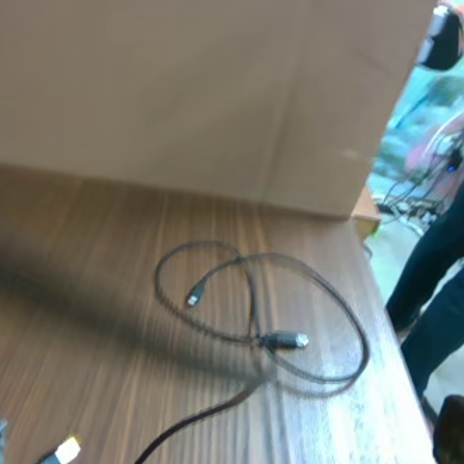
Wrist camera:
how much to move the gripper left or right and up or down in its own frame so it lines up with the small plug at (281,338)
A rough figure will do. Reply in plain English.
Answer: To center the small plug at (281,338) on the tool axis, the gripper moves 6 centimeters to the right and 22 centimeters down.
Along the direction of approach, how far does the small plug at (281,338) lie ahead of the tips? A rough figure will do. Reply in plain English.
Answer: Along the tool axis, the small plug at (281,338) sits beyond the tool tip by 32 centimeters.
